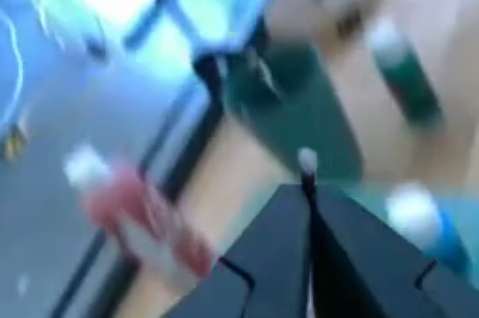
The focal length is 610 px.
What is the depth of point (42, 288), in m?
2.08
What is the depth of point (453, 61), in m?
0.56
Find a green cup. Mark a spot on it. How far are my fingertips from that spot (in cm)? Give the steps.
Where the fingertips would meet: pixel (303, 212), depth ~ 11.0 cm
Green cup: pixel (272, 87), depth ~ 50.8 cm
Ahead = object depth - fingertip depth = 50.8 - 11.0 = 39.8 cm
Right of the fingertips ~ 1.1 cm
Down from the fingertips ~ -3.4 cm
Total distance = sqrt(ahead**2 + right**2 + down**2) = sqrt(39.8**2 + 1.1**2 + (-3.4)**2) = 40.0 cm
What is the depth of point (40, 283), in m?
2.10
